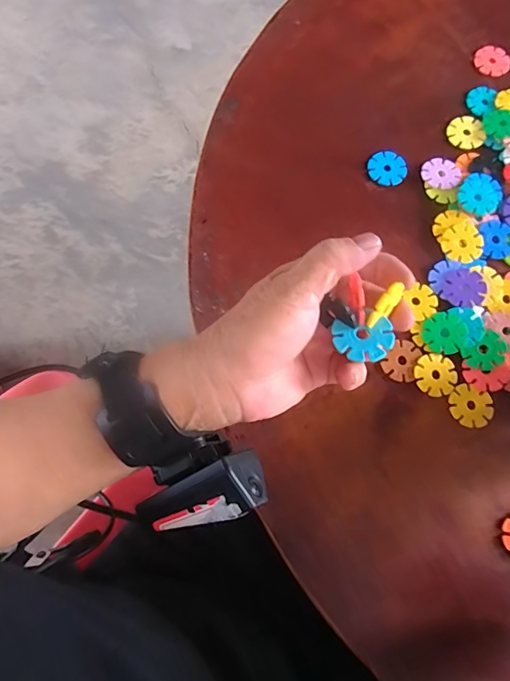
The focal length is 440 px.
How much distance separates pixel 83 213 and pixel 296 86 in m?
0.675

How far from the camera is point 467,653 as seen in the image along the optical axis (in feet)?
0.964

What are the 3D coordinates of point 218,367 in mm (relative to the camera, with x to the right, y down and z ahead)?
(-18, 14, 221)

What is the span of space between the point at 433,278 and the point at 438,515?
175 millimetres

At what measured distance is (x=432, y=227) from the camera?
1.194ft

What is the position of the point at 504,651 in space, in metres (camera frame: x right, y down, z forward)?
(0.161, 0.200, 0.298)

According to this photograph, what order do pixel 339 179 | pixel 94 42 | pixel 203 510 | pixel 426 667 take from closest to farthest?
pixel 203 510 < pixel 426 667 < pixel 339 179 < pixel 94 42

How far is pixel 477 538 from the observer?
1.026ft

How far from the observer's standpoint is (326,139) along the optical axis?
38.5 centimetres

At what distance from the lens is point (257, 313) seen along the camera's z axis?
0.722ft

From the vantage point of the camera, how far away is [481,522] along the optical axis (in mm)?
315

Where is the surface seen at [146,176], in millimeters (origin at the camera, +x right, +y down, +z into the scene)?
(-239, -362, 963)

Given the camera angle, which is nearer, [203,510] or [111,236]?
[203,510]

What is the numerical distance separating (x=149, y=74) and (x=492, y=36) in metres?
0.823

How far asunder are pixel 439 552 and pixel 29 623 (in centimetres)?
25.1

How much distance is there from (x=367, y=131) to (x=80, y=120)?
2.725ft

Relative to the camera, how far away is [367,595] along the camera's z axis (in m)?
0.297

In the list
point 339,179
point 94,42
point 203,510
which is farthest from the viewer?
point 94,42

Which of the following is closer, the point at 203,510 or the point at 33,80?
the point at 203,510

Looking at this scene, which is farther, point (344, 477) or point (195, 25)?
point (195, 25)

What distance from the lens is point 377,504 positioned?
313 millimetres

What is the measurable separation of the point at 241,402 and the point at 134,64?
42.17 inches

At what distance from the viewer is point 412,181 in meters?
0.374
